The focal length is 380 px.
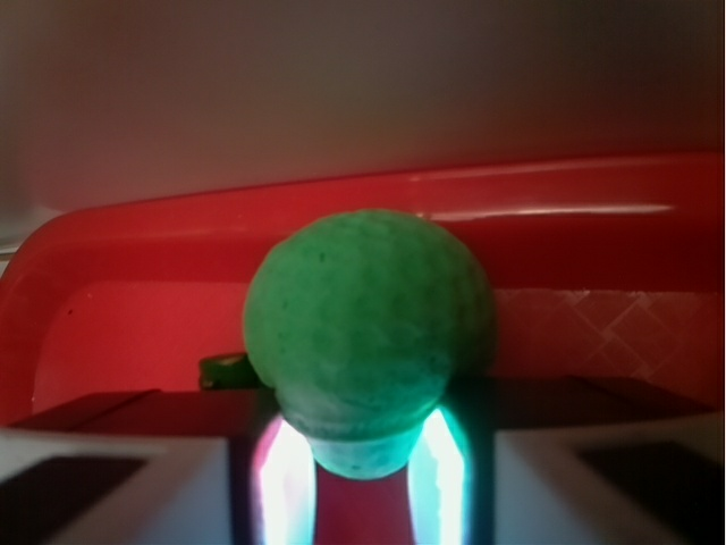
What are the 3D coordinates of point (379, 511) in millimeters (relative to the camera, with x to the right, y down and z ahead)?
(8, 57, 88)

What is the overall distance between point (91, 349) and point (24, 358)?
0.037 meters

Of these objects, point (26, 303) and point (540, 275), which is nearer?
point (540, 275)

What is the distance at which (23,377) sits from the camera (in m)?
0.138

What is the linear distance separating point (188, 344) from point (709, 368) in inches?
5.15

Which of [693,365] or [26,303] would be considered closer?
[693,365]

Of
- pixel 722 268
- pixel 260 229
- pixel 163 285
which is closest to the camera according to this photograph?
pixel 722 268

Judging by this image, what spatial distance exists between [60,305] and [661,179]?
0.189 metres

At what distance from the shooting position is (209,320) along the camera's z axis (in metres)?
0.114

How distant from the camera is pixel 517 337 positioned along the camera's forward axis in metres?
0.082

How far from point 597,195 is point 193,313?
4.32 inches

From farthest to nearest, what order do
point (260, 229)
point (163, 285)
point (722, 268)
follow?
point (163, 285), point (260, 229), point (722, 268)

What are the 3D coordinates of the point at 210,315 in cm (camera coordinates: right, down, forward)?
(-4.1, 1.1, 11.4)

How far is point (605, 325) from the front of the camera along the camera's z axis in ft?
0.249

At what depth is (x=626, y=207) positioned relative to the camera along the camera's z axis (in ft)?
0.214

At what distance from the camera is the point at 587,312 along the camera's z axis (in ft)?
0.254

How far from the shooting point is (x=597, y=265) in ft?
0.242

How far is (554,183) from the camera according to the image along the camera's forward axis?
0.230ft

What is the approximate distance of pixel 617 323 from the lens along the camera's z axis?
75mm

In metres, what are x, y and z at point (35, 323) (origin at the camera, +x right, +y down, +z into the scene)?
(-0.122, 0.018, 0.139)

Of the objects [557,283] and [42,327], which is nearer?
[557,283]

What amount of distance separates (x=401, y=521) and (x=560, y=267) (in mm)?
69

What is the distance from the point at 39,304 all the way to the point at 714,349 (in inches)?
8.10
